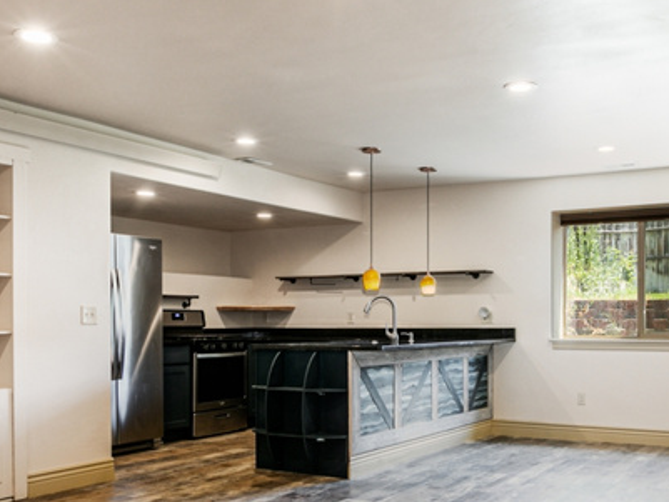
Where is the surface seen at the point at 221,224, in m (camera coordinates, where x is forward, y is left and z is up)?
(8.65, 1.18, 0.24)

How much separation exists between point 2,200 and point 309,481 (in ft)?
8.60

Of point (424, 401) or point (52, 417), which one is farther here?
point (424, 401)

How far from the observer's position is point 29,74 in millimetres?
4534

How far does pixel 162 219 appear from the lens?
8.34 meters

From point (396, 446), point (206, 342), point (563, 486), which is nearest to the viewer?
point (563, 486)

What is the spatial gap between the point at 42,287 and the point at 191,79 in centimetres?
171

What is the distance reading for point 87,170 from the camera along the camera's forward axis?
5551mm

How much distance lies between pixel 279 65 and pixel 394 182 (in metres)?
3.54

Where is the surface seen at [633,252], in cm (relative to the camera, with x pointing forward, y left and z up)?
(696, -275, -3)

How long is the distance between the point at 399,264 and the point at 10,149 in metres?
4.01

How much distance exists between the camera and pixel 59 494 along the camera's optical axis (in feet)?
16.6

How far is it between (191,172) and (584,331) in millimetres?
3806

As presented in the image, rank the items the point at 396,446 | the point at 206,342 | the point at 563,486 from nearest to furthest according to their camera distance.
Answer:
1. the point at 563,486
2. the point at 396,446
3. the point at 206,342

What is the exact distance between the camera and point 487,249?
7520 mm

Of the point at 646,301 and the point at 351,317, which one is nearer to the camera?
the point at 646,301

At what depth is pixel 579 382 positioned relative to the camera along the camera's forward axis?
273 inches

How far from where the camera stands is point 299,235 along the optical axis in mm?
8759

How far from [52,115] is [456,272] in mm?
3950

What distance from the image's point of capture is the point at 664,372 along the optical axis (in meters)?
6.54

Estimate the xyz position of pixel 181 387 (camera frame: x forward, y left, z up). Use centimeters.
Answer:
(740, 141, -131)

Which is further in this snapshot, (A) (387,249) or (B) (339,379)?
(A) (387,249)

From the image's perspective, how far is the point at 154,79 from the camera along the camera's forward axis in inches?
179
